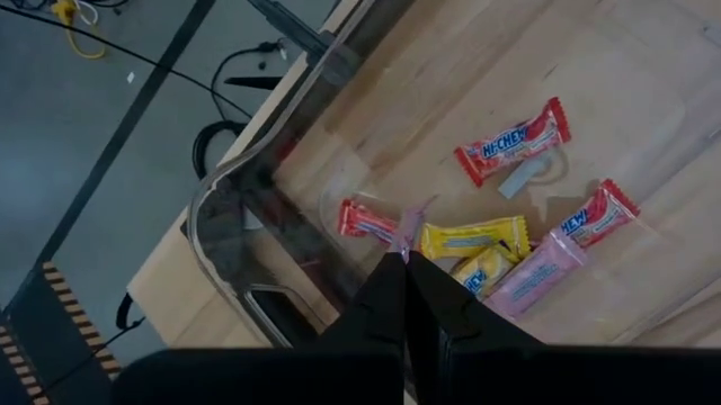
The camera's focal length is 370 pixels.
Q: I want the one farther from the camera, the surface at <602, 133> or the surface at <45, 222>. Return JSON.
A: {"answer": "surface at <45, 222>"}
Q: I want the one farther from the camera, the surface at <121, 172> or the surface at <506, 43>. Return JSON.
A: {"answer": "surface at <121, 172>"}
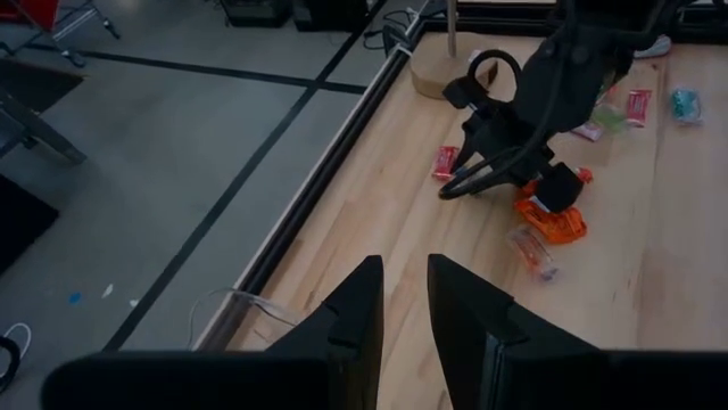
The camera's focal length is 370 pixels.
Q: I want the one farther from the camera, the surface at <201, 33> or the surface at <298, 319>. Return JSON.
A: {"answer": "surface at <201, 33>"}
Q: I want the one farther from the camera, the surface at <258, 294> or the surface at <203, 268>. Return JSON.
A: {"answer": "surface at <203, 268>"}
